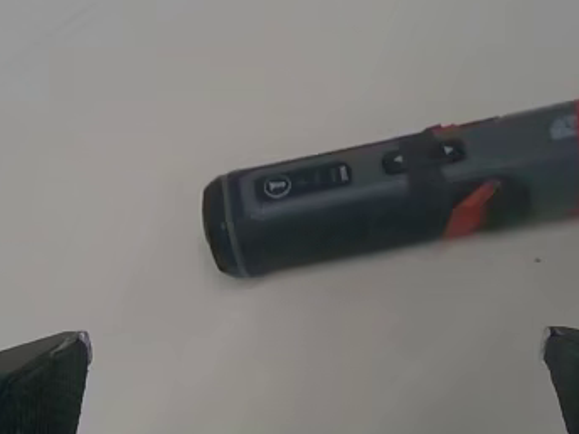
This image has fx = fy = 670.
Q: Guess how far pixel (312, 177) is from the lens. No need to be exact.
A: I'd say 20 centimetres.
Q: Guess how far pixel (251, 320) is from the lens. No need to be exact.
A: I'd say 21 centimetres.
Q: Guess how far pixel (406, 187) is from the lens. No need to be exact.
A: I'd say 19 centimetres.
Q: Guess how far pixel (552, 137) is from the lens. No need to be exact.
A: I'd say 19 centimetres.
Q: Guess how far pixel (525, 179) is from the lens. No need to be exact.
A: I'd say 19 centimetres.
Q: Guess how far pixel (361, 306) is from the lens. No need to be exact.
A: I'd say 21 centimetres.
